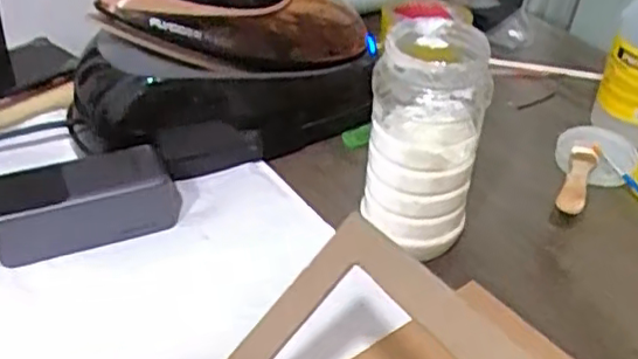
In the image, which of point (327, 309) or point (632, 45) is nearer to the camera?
point (327, 309)

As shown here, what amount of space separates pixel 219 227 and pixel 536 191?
271 mm

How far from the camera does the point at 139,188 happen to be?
0.53 m

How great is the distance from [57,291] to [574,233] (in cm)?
40.7

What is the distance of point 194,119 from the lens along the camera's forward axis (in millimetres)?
627

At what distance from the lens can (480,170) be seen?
0.60 metres

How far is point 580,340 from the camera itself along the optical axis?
1.650 feet

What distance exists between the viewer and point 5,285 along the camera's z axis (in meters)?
0.54

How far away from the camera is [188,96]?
59.1 centimetres

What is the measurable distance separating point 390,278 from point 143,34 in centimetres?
31.6

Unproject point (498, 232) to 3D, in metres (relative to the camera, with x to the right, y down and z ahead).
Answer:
(0.141, 0.041, 0.566)

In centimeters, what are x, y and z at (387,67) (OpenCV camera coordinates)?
(4.3, -7.1, 45.9)

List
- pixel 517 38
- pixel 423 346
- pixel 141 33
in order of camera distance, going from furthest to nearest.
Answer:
pixel 517 38, pixel 141 33, pixel 423 346

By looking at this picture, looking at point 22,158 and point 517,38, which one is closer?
point 22,158

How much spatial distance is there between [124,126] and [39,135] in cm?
7.4

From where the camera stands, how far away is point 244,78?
60.6cm

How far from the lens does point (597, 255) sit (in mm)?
556

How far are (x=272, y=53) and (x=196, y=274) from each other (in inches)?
7.49

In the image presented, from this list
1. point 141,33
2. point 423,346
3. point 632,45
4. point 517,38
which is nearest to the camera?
point 423,346

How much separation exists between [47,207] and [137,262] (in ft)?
0.28

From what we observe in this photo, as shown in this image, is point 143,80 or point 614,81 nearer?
point 143,80

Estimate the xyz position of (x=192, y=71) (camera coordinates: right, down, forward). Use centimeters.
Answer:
(-10.5, -8.9, 60.0)

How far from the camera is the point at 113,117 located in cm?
61.0
